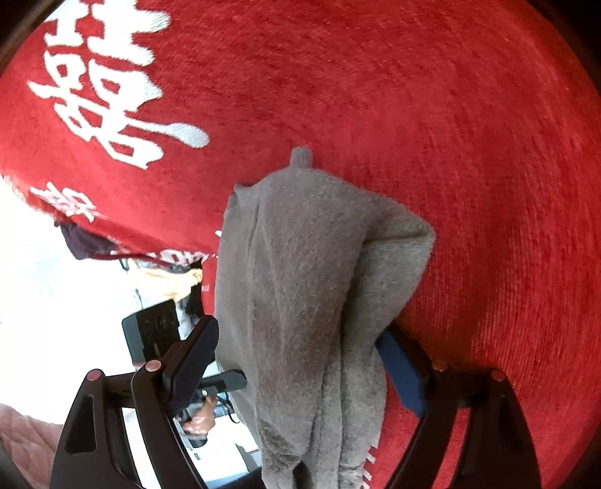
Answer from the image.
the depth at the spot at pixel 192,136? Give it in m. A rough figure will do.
~0.14 metres.

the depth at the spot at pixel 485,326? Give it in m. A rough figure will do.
~0.06 metres.

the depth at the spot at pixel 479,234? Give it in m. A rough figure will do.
~0.07 metres.

